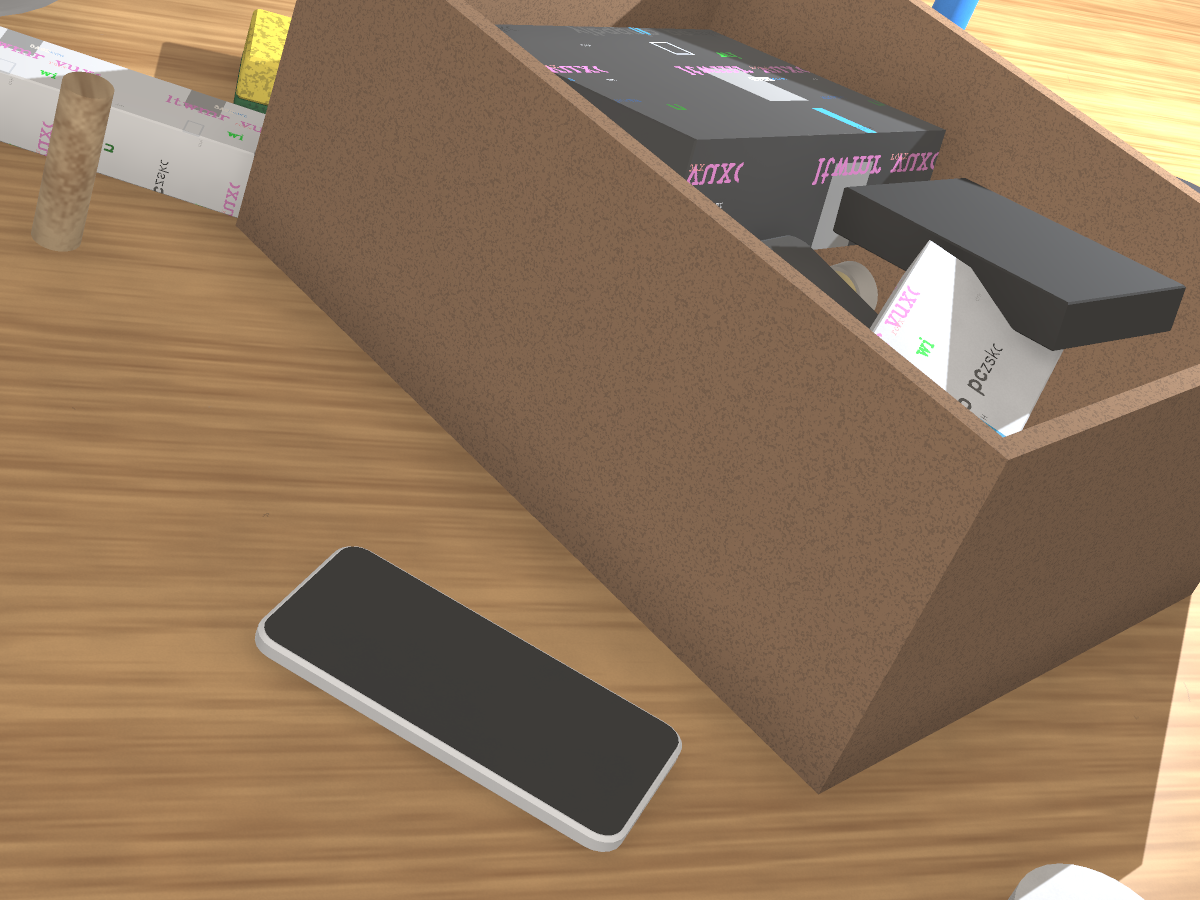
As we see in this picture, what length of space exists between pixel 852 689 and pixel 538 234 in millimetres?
225

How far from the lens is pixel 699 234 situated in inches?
30.26

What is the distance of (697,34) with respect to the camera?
42.04 inches

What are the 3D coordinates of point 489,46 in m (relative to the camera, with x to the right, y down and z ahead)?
(-0.045, -0.165, 0.826)

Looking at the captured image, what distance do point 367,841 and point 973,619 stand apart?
0.821 ft

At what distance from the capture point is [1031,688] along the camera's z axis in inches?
35.01

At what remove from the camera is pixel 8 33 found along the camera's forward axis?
0.97 m

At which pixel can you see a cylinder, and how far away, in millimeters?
(72, 160), 879 millimeters

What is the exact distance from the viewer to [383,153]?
0.89m

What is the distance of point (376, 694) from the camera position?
737mm

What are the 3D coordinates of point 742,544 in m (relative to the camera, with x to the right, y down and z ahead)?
(0.055, 0.037, 0.787)

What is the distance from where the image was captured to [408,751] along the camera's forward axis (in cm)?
73.2

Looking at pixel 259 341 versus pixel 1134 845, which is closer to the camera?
pixel 1134 845

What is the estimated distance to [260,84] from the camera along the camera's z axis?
1.05 metres

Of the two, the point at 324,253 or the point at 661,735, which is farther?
the point at 324,253

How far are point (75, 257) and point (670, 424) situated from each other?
0.963 ft

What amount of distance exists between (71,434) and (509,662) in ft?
0.66

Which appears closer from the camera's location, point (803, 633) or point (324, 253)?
point (803, 633)
